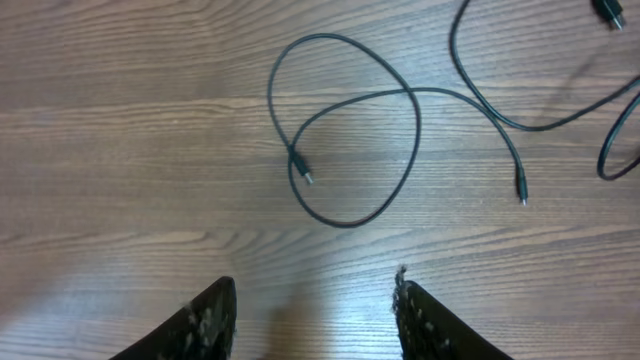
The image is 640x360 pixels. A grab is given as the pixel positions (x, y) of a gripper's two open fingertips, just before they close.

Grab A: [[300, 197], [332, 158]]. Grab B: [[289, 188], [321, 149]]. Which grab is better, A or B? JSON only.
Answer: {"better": "B", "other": "misses"}

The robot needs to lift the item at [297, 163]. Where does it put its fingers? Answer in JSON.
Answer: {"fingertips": [[290, 174], [312, 157]]}

